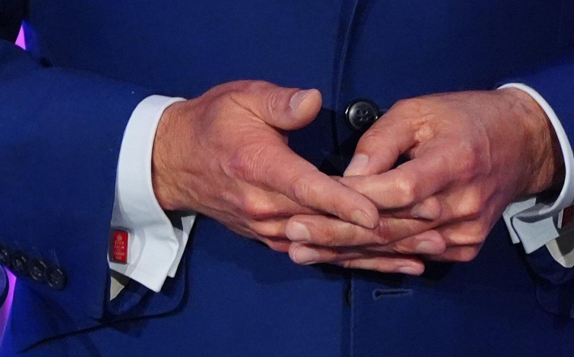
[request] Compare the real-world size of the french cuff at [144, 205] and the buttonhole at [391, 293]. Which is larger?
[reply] french cuff
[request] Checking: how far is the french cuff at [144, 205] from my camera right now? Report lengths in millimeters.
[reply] 601
